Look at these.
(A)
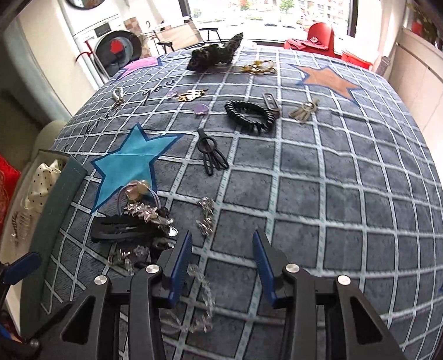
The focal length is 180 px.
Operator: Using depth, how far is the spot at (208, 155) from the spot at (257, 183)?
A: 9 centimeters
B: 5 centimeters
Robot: B
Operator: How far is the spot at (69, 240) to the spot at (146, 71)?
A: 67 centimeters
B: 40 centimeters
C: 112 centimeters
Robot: B
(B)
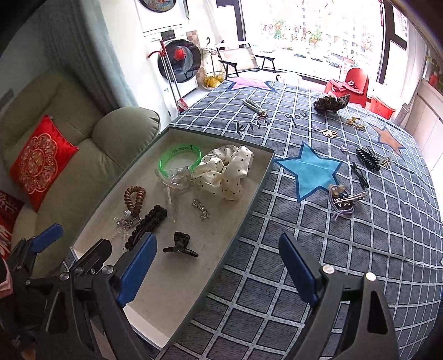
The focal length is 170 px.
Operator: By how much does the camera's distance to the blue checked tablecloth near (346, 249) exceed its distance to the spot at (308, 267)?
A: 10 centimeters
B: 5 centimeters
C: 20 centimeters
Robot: A
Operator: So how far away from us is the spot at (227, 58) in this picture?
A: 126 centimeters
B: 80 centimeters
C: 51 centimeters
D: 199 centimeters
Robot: A
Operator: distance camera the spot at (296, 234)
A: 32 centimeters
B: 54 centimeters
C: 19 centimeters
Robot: C
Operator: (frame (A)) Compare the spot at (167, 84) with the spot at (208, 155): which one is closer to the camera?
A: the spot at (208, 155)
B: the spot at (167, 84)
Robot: A
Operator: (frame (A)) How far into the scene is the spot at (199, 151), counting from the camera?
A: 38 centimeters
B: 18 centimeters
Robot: B
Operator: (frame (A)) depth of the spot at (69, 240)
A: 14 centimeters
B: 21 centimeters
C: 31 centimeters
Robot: A
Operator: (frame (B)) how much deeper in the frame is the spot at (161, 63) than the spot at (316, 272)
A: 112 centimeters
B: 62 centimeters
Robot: A
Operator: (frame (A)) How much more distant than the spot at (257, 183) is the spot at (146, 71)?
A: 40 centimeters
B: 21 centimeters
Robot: B
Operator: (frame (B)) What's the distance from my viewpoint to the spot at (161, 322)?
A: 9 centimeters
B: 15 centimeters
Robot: B
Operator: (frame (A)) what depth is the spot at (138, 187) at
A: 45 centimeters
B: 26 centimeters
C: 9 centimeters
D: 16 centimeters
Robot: D
